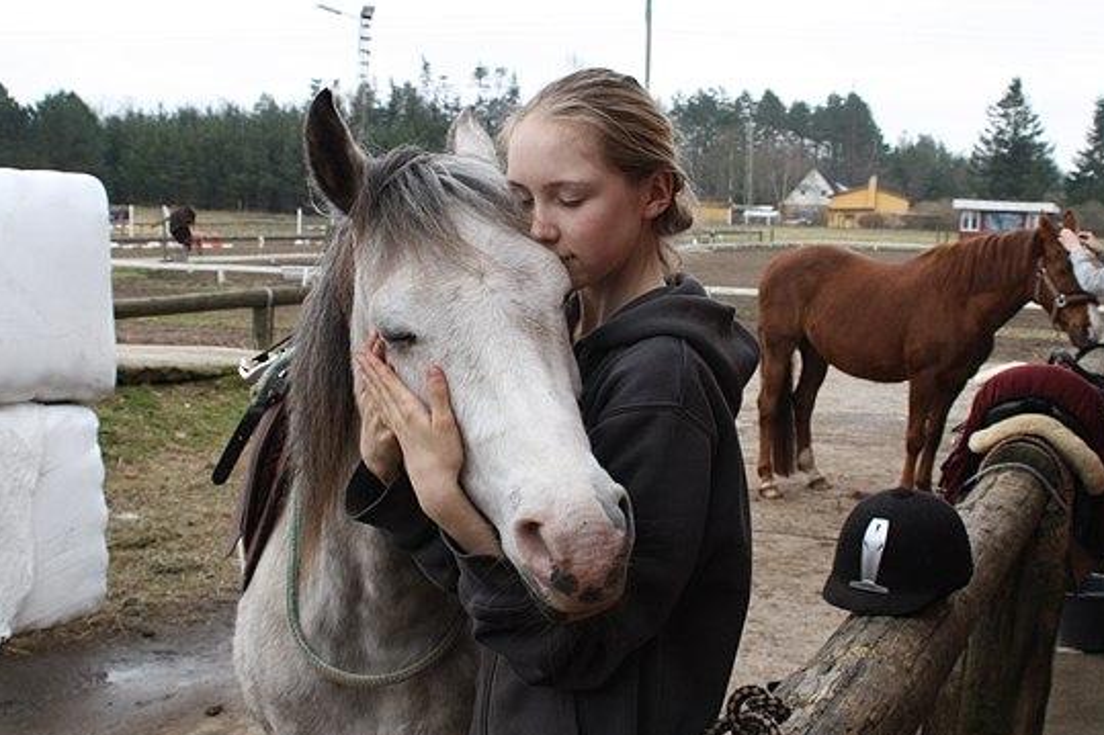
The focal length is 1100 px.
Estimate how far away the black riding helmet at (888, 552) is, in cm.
196.3
